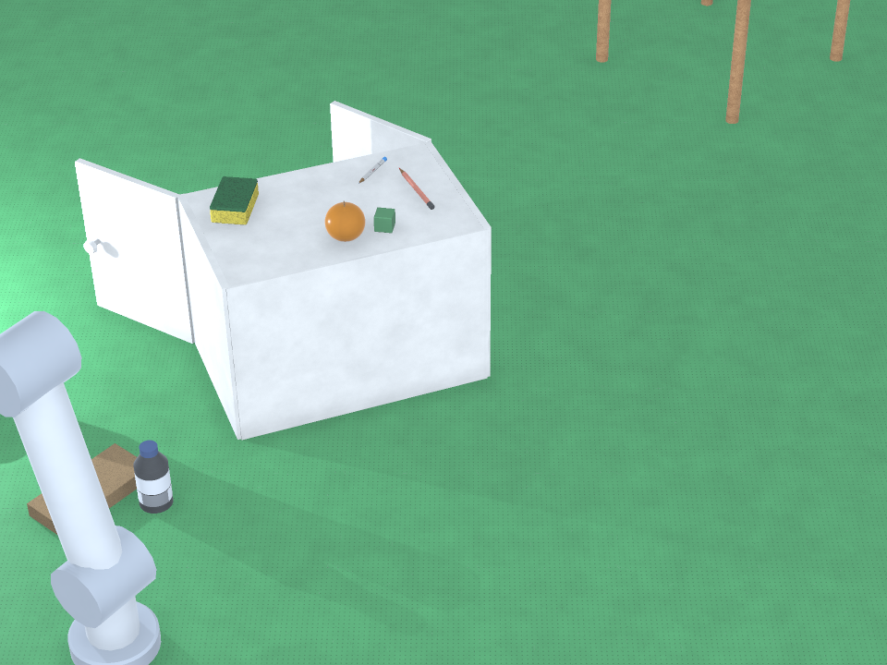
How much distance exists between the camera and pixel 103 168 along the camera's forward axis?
330.7cm

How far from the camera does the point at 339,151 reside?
3531 mm

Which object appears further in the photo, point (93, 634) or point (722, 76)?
point (722, 76)

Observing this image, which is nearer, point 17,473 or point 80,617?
point 80,617

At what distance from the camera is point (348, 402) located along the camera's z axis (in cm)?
326.3

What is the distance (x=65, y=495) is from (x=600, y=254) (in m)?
1.38

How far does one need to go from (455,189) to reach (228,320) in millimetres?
478

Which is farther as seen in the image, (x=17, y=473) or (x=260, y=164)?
(x=260, y=164)

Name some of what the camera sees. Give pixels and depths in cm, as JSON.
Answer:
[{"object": "sponge", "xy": [234, 200], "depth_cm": 316.4}, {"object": "pencil", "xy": [418, 189], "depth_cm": 322.8}]

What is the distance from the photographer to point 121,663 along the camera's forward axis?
2779 mm

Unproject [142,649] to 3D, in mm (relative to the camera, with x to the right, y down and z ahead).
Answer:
(-456, 481, 2797)

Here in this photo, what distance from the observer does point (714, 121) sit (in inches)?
158.85

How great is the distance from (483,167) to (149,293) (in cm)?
83.8

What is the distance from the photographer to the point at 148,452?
3.02m

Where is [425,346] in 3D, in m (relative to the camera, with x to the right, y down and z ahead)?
(-0.032, 0.025, 3.252)

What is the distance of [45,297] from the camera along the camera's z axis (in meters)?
3.55

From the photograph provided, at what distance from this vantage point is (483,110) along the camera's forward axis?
4.08 m

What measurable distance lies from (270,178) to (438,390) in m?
0.48
